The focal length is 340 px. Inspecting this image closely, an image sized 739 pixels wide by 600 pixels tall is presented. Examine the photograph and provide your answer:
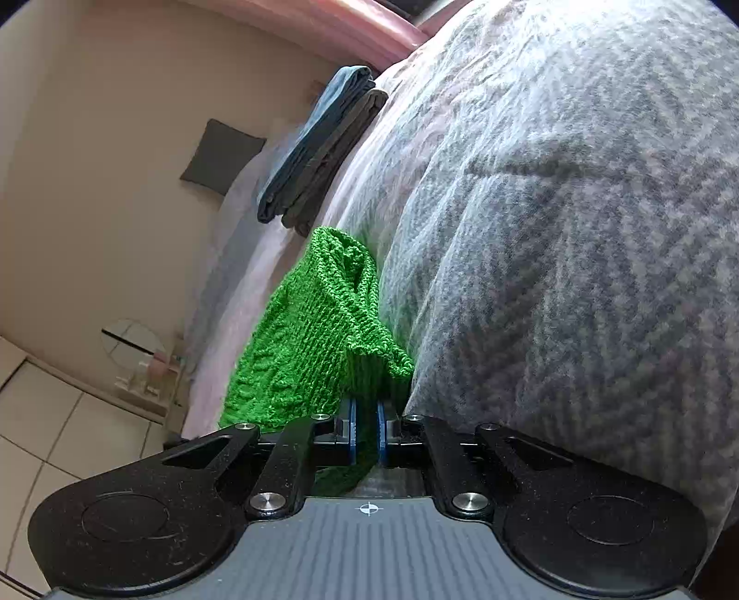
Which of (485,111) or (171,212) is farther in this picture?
(171,212)

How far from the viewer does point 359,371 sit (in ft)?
0.44

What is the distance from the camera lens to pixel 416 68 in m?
0.36

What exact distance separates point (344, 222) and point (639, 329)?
0.29m

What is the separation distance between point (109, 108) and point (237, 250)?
1.44 metres

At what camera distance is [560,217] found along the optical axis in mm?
87

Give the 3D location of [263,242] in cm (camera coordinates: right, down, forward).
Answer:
(-37.2, -27.2, 116.3)

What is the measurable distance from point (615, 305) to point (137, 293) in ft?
8.05

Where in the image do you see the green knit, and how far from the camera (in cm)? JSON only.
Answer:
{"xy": [313, 342], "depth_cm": 17.8}

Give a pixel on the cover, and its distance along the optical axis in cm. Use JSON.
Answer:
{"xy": [554, 231], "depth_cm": 8.9}

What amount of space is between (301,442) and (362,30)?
5.206 feet

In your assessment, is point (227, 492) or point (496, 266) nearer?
point (227, 492)

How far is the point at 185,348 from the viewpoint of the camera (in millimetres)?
1639

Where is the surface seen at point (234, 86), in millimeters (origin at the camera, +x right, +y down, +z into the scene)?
(-794, -1387, 1603)

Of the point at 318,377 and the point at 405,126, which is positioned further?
the point at 405,126

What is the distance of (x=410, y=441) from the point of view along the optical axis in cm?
9.2

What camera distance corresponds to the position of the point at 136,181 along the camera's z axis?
1.66 m

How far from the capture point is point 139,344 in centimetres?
205.2

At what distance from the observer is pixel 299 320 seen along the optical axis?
200 millimetres
